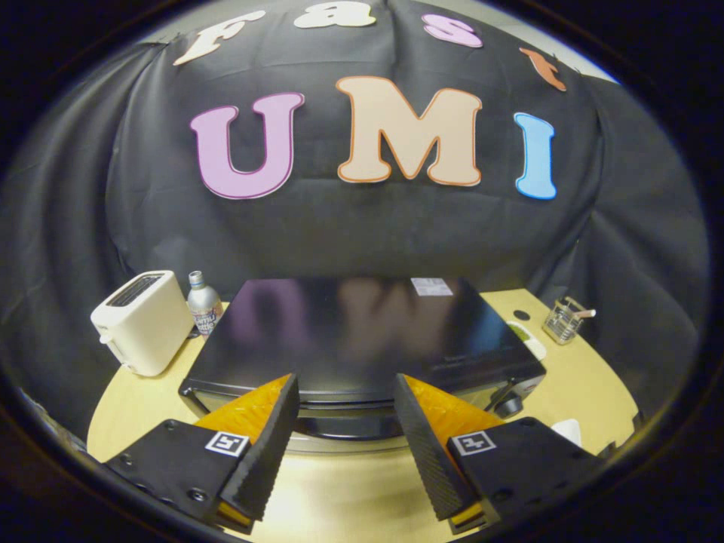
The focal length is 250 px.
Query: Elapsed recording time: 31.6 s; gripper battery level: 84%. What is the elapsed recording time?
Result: The elapsed recording time is 31.6 seconds.
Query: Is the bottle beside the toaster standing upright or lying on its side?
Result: The bottle is standing upright.
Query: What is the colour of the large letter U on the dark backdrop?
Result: The large letter U is purple.
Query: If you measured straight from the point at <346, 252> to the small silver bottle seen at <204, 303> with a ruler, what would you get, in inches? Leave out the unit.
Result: 14.3
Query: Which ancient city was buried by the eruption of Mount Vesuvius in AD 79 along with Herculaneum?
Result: The city of Pompeii was buried by that eruption.
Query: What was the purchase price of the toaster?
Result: The photo cannot show that.
